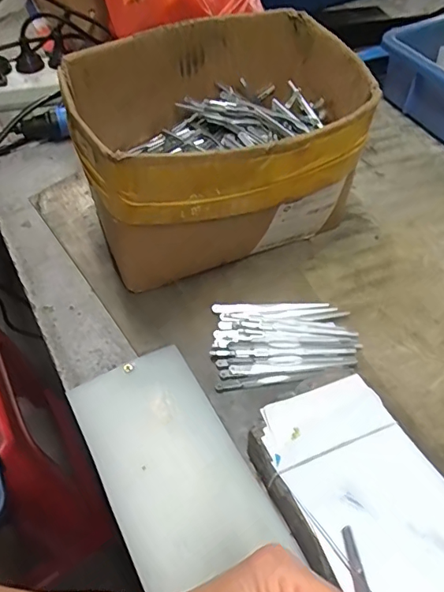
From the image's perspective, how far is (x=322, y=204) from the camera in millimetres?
434

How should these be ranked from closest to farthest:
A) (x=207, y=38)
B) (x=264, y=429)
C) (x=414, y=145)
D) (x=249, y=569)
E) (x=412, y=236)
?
(x=249, y=569), (x=264, y=429), (x=207, y=38), (x=412, y=236), (x=414, y=145)

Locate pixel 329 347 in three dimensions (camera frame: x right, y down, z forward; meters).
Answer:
(0.088, 0.042, 0.408)

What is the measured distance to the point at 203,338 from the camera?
0.416m

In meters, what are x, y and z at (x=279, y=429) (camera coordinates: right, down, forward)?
(0.038, 0.089, 0.332)

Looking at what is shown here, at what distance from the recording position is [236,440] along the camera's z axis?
364mm

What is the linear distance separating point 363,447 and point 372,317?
14.4 cm

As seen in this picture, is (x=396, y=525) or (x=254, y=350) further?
(x=254, y=350)

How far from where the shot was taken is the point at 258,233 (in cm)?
42.6

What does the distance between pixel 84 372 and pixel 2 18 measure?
2.204 feet

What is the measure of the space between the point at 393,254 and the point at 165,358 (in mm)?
248

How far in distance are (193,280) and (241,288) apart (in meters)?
0.048

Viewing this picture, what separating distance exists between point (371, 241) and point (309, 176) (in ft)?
0.483

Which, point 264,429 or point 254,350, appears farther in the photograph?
point 254,350

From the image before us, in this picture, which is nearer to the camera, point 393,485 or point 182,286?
point 393,485

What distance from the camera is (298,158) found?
349mm

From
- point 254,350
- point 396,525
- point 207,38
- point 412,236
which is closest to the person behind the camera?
point 396,525

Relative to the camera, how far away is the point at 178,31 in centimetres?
43.1

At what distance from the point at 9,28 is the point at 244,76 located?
1.810ft

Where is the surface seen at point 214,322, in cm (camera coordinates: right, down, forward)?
(-0.6, 2.3, 42.5)

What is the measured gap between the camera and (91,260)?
46.5cm

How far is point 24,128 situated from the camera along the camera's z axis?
560 mm

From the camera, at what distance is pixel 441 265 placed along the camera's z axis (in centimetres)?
47.4
